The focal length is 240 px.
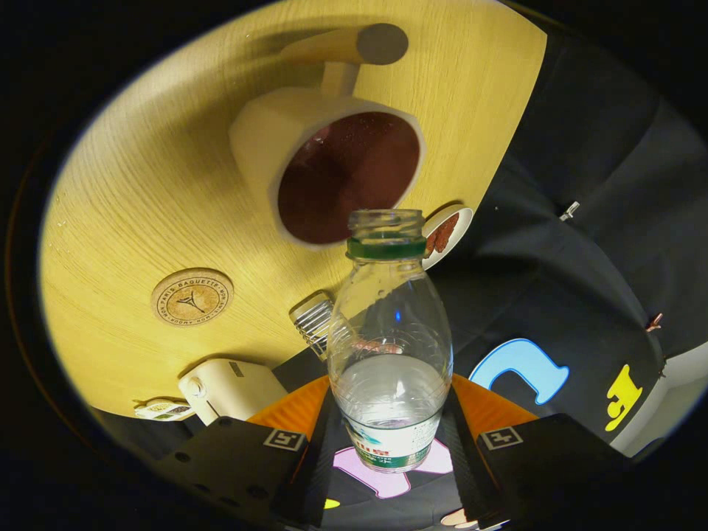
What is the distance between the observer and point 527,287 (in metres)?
0.635

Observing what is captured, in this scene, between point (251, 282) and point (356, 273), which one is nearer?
point (356, 273)

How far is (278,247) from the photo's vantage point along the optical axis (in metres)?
0.293

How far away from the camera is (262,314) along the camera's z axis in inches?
14.55

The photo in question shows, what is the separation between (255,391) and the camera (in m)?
0.321

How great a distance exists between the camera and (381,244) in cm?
8.9

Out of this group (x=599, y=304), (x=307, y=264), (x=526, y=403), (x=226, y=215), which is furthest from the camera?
(x=599, y=304)

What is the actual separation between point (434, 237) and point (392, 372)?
1.534 ft

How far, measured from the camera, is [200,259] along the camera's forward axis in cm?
21.5

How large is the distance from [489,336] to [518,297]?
0.185 meters

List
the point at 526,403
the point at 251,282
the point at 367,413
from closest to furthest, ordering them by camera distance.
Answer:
the point at 367,413 < the point at 251,282 < the point at 526,403

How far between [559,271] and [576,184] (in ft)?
1.310

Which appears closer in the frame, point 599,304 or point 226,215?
point 226,215

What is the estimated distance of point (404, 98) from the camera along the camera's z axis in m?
0.199

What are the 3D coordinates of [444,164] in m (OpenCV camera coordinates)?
(0.143, -0.195, 0.350)

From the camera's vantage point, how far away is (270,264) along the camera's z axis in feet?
0.995

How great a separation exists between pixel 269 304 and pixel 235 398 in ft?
0.588

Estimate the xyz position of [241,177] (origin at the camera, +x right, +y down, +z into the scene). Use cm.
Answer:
(-10.3, -8.9, 18.6)

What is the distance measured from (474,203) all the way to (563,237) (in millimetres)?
528

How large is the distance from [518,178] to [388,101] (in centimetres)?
88.2

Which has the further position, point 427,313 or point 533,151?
point 533,151

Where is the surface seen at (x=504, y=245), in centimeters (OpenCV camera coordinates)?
(52.0, -8.5, 72.4)

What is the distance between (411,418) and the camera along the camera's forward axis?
0.280 ft
